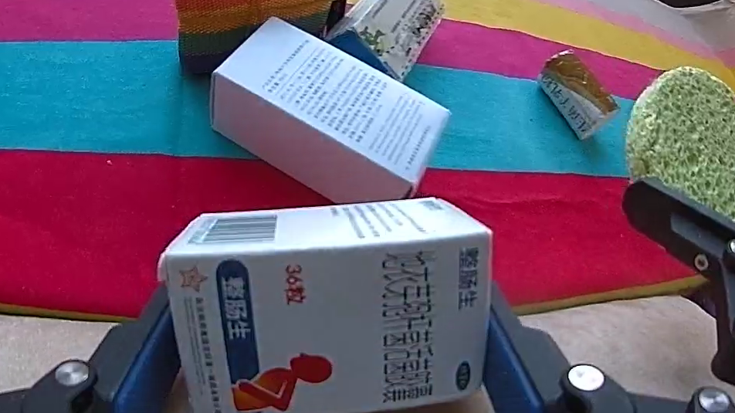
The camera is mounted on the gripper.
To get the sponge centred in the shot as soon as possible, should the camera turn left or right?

right

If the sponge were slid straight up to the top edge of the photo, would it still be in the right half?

yes

